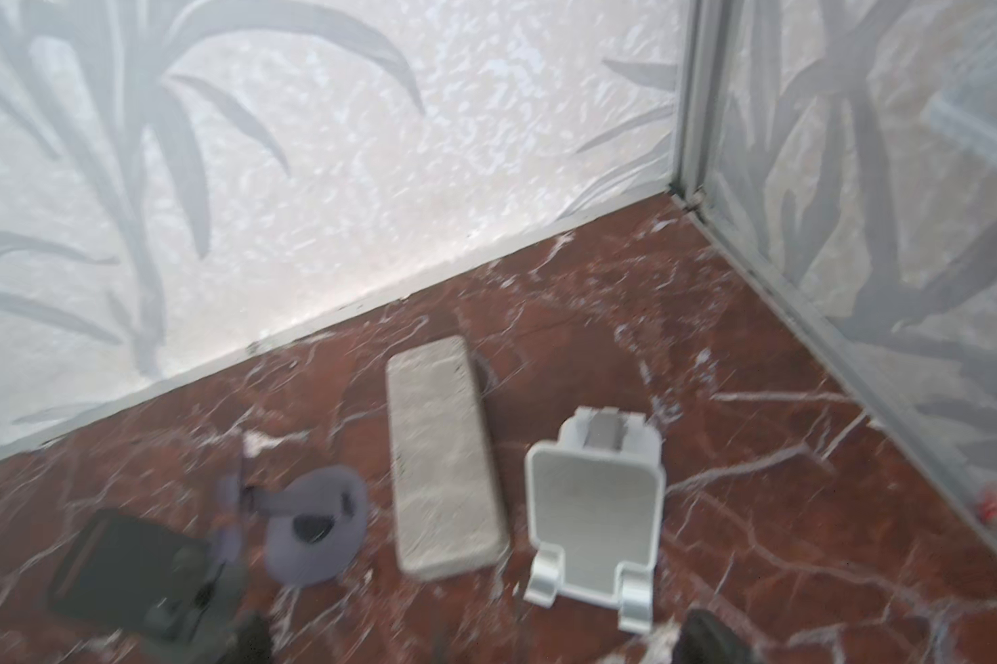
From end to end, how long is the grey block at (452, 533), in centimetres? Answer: 16.1 cm
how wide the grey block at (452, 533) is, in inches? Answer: 2.7 in
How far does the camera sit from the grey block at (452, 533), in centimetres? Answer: 28.0 cm
